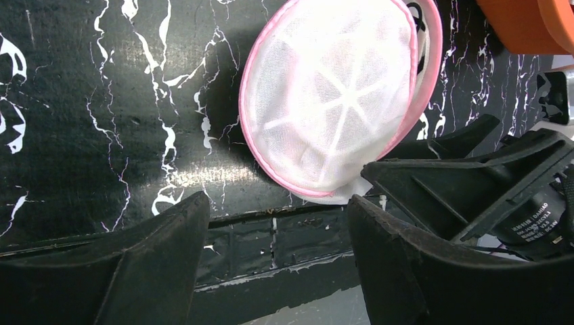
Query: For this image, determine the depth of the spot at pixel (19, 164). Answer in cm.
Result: About 21.1 centimetres.
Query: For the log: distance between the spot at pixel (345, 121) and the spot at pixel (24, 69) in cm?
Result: About 23.9 centimetres.
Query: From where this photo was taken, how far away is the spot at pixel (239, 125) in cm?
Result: About 28.7 centimetres.
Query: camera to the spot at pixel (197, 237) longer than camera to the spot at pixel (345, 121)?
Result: No.
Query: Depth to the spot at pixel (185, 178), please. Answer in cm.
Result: About 27.0 centimetres.
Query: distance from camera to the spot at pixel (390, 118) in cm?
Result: About 25.0 centimetres.
